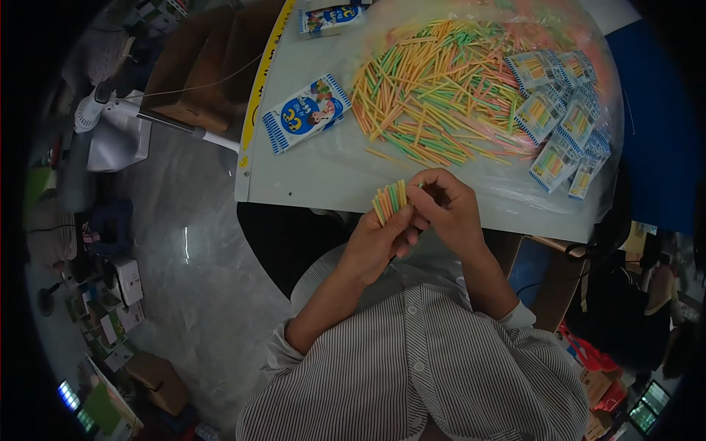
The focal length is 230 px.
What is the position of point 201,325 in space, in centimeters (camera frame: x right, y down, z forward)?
(-105.3, 60.1, 103.2)

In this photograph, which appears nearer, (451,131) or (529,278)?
(451,131)

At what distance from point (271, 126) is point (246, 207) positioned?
24.5 centimetres

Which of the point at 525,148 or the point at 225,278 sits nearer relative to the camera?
the point at 525,148

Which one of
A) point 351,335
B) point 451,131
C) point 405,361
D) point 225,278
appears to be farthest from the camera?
point 225,278

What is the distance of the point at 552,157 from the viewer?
272mm

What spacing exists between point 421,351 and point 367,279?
106 mm

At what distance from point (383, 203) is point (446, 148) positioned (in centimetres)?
13.0

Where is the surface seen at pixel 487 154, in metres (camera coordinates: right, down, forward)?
(0.174, -0.111, 0.285)

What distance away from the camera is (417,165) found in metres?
0.288

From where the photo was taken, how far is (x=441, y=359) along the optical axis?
8.32 inches

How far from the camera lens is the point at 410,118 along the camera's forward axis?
276 millimetres

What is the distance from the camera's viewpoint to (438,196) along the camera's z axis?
25.7 centimetres

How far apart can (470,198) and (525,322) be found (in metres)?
0.222

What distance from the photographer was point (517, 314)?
259 millimetres

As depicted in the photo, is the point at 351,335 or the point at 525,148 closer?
the point at 351,335

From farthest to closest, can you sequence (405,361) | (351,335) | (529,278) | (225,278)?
(225,278)
(529,278)
(351,335)
(405,361)

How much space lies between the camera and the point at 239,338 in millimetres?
1067

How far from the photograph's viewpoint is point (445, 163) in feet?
0.942

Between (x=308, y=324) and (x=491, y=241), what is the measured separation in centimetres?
36.6

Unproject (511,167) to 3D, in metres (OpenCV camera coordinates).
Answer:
(0.222, -0.097, 0.291)

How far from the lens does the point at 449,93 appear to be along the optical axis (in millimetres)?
267

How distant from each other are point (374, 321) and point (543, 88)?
1.454ft
